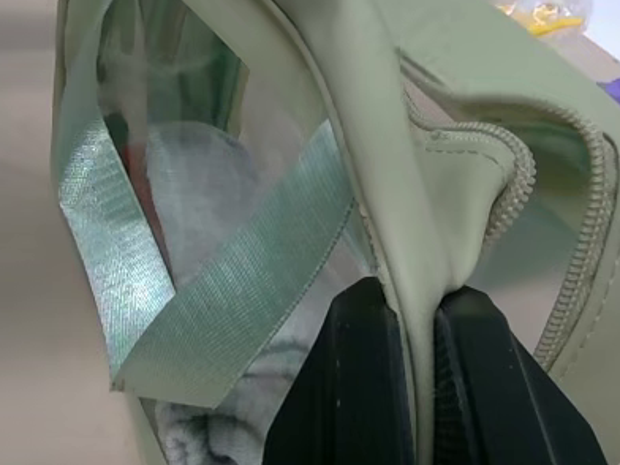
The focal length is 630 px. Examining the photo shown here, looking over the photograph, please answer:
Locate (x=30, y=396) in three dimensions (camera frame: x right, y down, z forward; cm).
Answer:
(-9.9, 5.8, 22.6)

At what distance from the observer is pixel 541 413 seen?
66 mm

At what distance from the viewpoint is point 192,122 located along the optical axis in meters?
0.213

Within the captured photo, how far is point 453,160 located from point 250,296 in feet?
0.153

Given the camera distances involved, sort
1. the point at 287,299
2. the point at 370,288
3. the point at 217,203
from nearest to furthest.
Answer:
the point at 370,288, the point at 287,299, the point at 217,203

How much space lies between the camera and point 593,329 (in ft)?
0.312

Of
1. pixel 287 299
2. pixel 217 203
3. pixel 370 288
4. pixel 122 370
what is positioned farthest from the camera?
pixel 217 203

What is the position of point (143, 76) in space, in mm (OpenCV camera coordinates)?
(-53, -50, 204)

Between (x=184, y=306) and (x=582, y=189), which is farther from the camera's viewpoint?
(x=184, y=306)

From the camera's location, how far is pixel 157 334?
0.432 feet

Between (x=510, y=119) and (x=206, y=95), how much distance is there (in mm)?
128

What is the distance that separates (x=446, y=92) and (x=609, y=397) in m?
0.059

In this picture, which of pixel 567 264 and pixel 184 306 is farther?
pixel 184 306

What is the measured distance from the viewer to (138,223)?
0.639ft

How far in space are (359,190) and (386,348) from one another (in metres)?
0.029

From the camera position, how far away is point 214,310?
12.4 centimetres

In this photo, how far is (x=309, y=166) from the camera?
10.7 centimetres

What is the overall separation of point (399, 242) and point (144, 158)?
146 millimetres

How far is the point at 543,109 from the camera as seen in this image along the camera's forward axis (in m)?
0.099

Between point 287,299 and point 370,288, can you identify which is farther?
point 287,299

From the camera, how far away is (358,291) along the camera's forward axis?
8.4cm

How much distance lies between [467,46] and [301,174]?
0.041 metres

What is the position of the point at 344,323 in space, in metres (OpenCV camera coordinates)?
(0.004, 0.011, 0.076)
